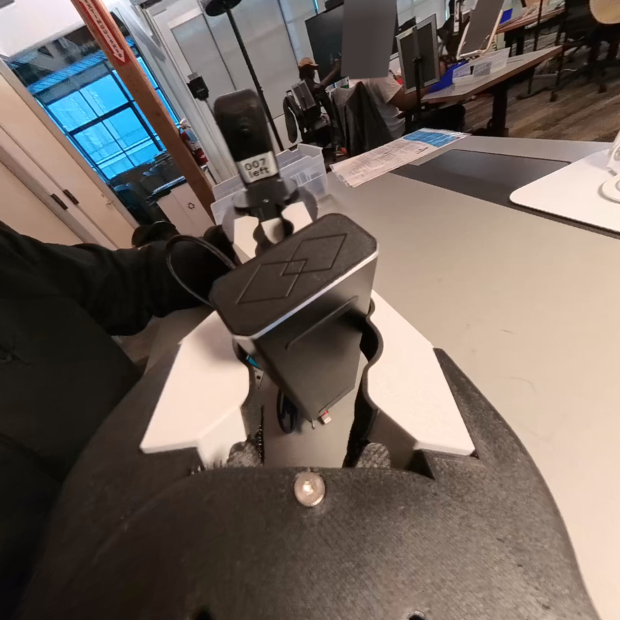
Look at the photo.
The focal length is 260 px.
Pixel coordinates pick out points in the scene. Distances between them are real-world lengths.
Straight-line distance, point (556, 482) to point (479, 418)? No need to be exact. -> 15 centimetres
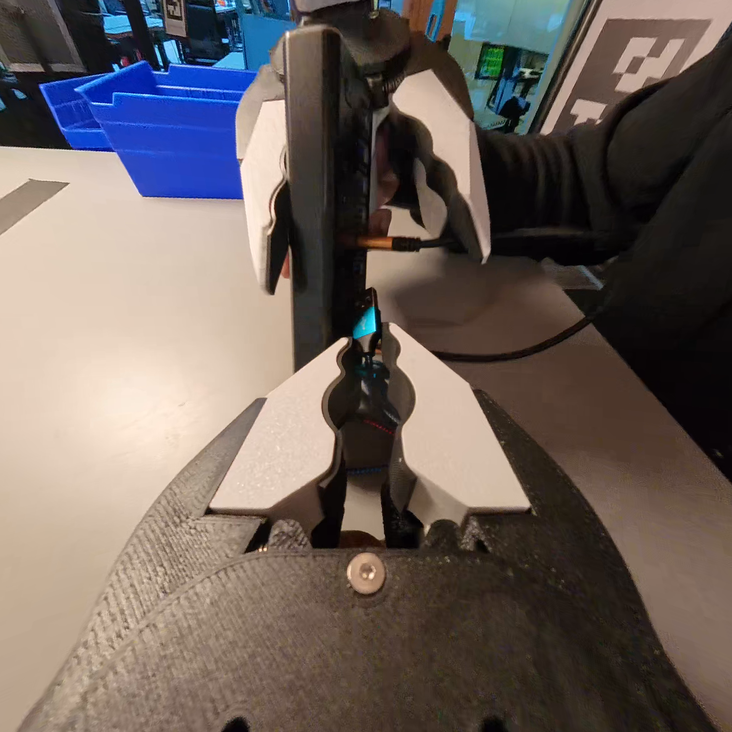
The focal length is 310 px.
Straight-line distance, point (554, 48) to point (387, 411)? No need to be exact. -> 328 centimetres
